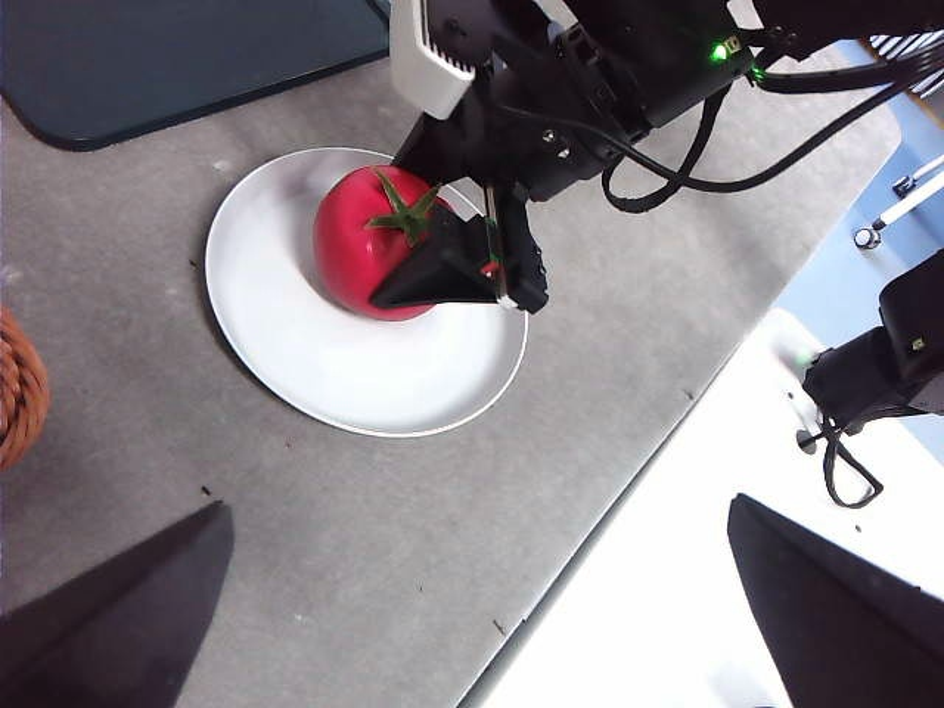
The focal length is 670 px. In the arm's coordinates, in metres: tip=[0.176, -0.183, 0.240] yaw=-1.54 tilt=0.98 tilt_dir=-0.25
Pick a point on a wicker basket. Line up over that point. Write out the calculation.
Wicker basket: at (24, 382)
Spot straight below the gripper: (298, 673)
Gap right in the image ≈ -0.120 m
Gap up in the image ≈ 0.081 m
Image right, in the arm's axes = (cos(yaw), sin(yaw)) = (cos(-1.54), sin(-1.54)) = (0.031, -1.000)
Image up, in the arm's axes = (-sin(yaw), cos(yaw)) = (1.000, 0.031)
Move = gap right × image right + gap up × image up = -0.120 × (0.031, -1.000) + 0.081 × (1.000, 0.031) = (0.077, 0.123) m
New position = tip + move = (0.176, -0.183) + (0.077, 0.123) = (0.253, -0.060) m
Distance to move = √(0.077² + 0.123²) = 0.145 m
Already lined up (within 0.02 m)? 0.145 ≥ 0.02, so no
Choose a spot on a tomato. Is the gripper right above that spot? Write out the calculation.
Tomato: at (369, 229)
Spot straight below the gripper: (298, 673)
Gap right in the image ≈ -0.004 m
Gap up in the image ≈ 0.194 m
Image right, in the arm's axes = (cos(yaw), sin(yaw)) = (cos(-1.54), sin(-1.54)) = (0.031, -1.000)
Image up, in the arm's axes = (-sin(yaw), cos(yaw)) = (1.000, 0.031)
Move = gap right × image right + gap up × image up = -0.004 × (0.031, -1.000) + 0.194 × (1.000, 0.031) = (0.194, 0.010) m
New position = tip + move = (0.176, -0.183) + (0.194, 0.010) = (0.370, -0.173) m
Distance to move = √(0.194² + 0.010²) = 0.194 m
Lined up (within 0.02 m)? 0.194 ≥ 0.02, so no
